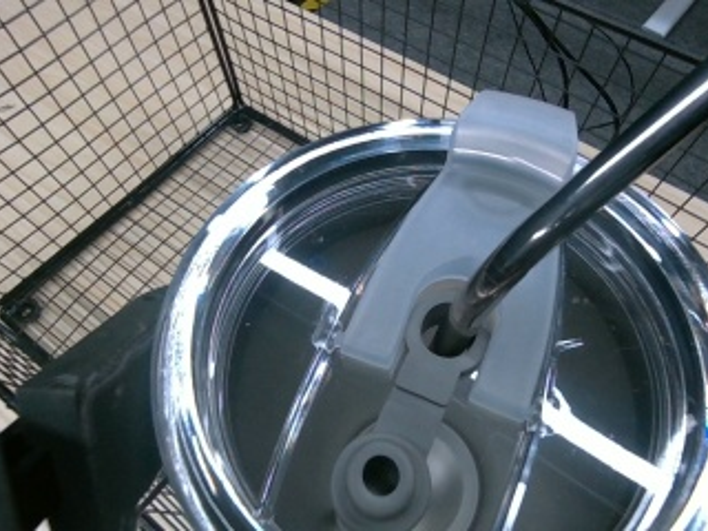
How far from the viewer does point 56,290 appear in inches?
11.60

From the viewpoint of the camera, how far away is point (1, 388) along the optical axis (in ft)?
0.537

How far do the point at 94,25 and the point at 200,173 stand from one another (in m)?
0.194

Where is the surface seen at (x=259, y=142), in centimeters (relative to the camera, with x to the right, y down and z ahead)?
(-6.6, -8.7, 34.5)

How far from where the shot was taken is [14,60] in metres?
0.392

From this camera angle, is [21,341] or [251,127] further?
[251,127]

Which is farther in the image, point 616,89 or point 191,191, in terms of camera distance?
point 616,89

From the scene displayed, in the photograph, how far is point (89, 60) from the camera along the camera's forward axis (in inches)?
14.60

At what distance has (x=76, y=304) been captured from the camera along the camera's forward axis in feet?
0.951

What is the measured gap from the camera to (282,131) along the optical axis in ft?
1.124

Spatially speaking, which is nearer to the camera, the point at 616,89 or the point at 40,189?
the point at 40,189

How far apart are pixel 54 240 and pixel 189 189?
0.280 ft

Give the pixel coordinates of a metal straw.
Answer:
[640, 133]

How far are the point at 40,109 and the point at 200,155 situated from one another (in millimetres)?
130

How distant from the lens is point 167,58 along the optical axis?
1.176 ft

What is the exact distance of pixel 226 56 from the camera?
1.061 feet

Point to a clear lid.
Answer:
(255, 275)

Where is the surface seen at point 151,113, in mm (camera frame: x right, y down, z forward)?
(-147, -111, 362)

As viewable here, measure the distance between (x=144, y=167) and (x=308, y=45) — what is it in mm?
165

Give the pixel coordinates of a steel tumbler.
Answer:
[443, 366]
